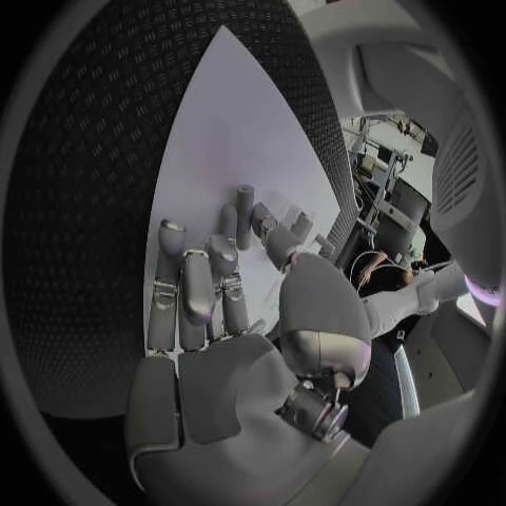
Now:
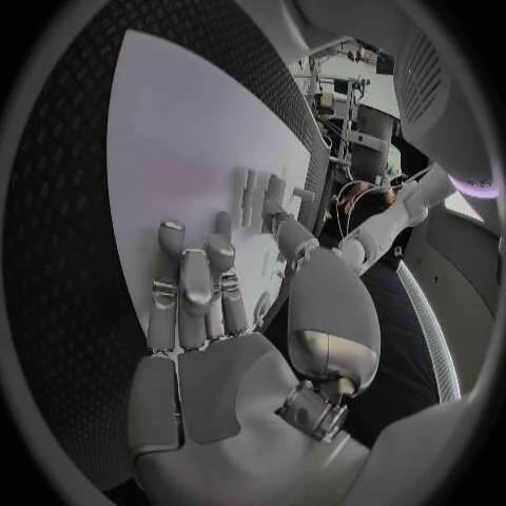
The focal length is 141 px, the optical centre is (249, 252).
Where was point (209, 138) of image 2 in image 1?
[253, 153]
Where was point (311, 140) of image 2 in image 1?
[343, 195]
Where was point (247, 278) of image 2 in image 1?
[248, 298]
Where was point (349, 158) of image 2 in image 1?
[376, 226]
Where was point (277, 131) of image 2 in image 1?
[315, 174]
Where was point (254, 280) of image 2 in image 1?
[255, 304]
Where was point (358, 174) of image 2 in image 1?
[381, 245]
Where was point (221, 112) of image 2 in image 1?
[270, 135]
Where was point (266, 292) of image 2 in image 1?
[262, 321]
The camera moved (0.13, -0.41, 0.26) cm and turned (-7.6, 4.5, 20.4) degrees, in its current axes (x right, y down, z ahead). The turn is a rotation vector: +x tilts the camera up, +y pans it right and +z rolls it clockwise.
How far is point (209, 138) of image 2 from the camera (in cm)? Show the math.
Same point in image 1: (253, 153)
Lens distortion: too large to triangulate
Depth by eye ≈ 10.0 cm
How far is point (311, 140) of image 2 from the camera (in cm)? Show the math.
Same point in image 1: (343, 195)
Lens distortion: too large to triangulate
Depth by eye ≈ 30.2 cm
